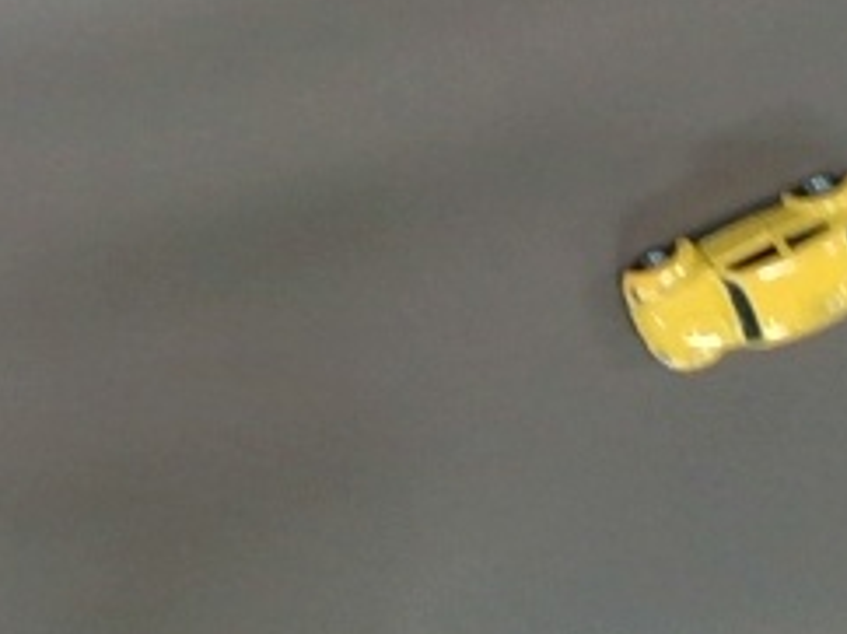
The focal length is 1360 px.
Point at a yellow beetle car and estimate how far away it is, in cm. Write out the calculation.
Pixel: (782, 271)
Edge pixels: (738, 213), (795, 337)
Span in the image = √((795 - 738)² + (337 - 213)²) = 136 px
True span ≈ 5.1 cm
Depth = focal length · true span / span in the image = 1360 · 5.1 / 136 = 51.0 cm
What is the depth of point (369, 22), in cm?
51.0
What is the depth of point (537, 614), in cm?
59.9
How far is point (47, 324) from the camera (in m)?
0.549
